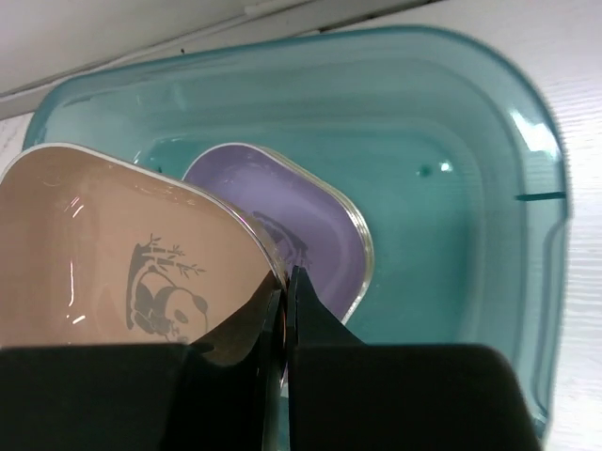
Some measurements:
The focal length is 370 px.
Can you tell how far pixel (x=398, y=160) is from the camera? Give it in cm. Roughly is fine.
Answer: 25 cm
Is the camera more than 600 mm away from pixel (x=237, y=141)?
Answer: nope
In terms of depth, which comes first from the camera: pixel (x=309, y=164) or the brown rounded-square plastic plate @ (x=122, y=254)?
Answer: the brown rounded-square plastic plate @ (x=122, y=254)
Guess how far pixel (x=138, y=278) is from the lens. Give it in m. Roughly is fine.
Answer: 0.18 m
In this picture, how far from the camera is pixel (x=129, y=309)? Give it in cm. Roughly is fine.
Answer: 18 cm
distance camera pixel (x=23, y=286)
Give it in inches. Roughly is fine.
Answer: 7 in
